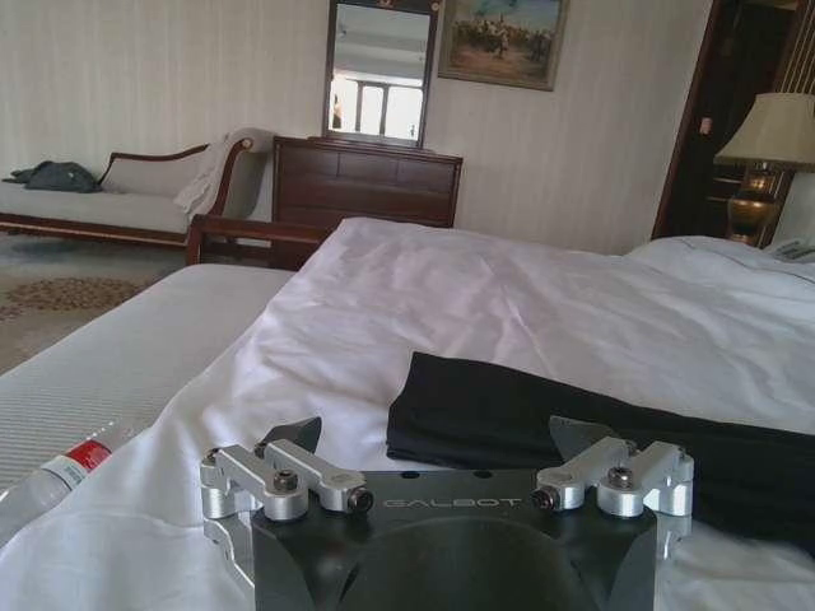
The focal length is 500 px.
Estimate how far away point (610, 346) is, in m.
0.771
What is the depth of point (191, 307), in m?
1.226
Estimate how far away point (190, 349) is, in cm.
99.5
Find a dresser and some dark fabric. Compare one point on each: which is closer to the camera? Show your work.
Dresser: pixel (329, 181), depth ≈ 311.5 cm
Dark fabric: pixel (467, 414), depth ≈ 48.0 cm
Compare the depths: 48.0 < 311.5
Closer: dark fabric
